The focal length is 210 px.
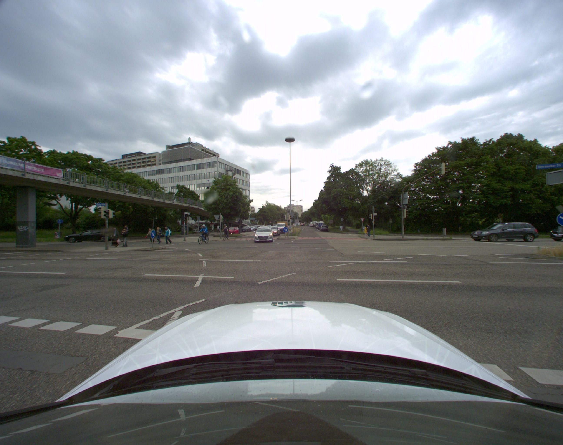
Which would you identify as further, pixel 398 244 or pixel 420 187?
pixel 420 187

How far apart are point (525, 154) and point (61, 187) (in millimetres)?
52025

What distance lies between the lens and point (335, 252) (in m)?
11.0

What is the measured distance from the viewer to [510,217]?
3172 centimetres

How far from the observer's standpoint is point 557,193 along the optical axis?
27036 millimetres

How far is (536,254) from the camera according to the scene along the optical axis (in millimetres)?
9363

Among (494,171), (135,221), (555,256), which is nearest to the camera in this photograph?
(555,256)

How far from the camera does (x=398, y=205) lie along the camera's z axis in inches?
1505

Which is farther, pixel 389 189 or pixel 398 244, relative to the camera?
pixel 389 189

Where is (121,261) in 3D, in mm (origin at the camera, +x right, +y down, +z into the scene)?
(-6864, 1672, 8801)

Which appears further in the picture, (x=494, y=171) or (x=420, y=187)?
(x=420, y=187)

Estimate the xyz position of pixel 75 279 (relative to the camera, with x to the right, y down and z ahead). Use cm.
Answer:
(-569, 157, 571)

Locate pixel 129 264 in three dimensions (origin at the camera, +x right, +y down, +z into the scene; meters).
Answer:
(-6.05, 1.64, 8.16)

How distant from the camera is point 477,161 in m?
29.3

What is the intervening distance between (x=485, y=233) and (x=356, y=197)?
25.5 metres

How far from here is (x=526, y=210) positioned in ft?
90.0

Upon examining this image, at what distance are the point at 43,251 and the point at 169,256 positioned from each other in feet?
37.9

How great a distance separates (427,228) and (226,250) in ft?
113

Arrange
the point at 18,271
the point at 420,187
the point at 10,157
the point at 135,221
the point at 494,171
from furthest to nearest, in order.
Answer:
the point at 135,221
the point at 420,187
the point at 494,171
the point at 10,157
the point at 18,271

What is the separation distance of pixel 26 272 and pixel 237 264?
22.3 feet

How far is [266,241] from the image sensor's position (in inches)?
782

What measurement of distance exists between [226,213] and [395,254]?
24574 mm

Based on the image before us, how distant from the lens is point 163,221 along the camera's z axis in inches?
1845
